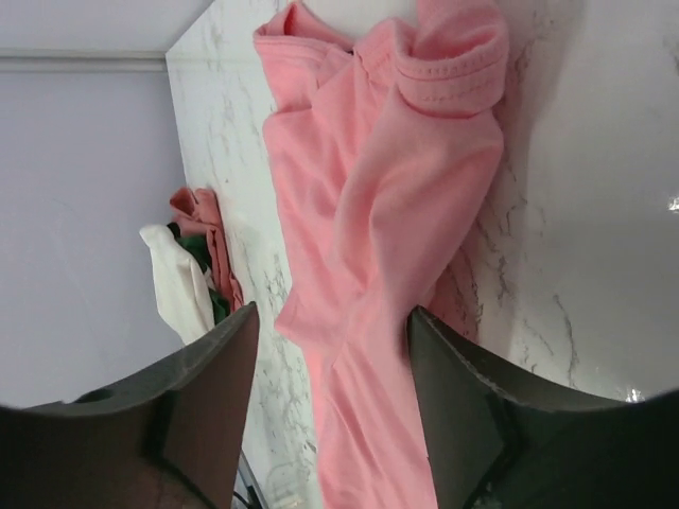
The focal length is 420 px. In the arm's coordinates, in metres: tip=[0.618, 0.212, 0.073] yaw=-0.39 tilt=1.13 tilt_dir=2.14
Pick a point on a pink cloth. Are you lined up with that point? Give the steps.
Pink cloth: pixel (383, 137)
Where the gripper would land if lowered vertically: (448, 282)
Gap right in the image ≈ -0.005 m
Gap up in the image ≈ 0.060 m
Image right, in the arm's axes = (cos(yaw), sin(yaw)) = (cos(-0.39), sin(-0.39)) = (0.925, -0.380)
Image up, in the arm's axes = (-sin(yaw), cos(yaw)) = (0.380, 0.925)
Move = gap right * image right + gap up * image up = -0.005 * (0.925, -0.380) + 0.060 * (0.380, 0.925) = (0.018, 0.057) m
Goal = tip + move = (0.618, 0.212) + (0.018, 0.057) = (0.636, 0.269) m
Length of the move = sqrt(0.018^2 + 0.057^2) = 0.060 m
Lined up (within 0.02 m)? 0.060 >= 0.02, so no
